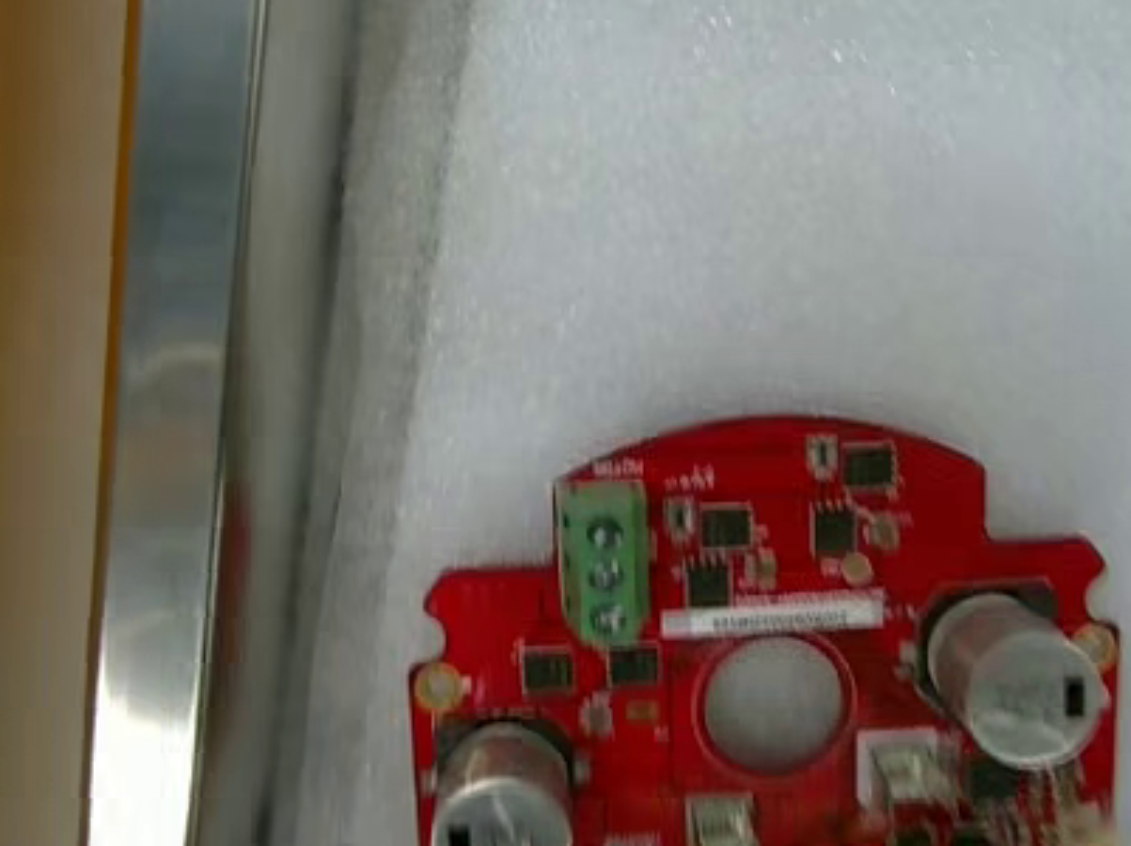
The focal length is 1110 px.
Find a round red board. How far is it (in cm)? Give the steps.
Pixel: (799, 585)
Edges: (413, 752), (1115, 752)
Apparent size = 1115 - 413 = 702 px
Physical size ~ 9.2 cm
Distance = focal length * physical size / apparent size = 1110 * 9.2 / 702 = 14.5 cm
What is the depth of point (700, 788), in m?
0.140
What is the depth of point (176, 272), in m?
0.104
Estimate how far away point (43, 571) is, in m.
0.141
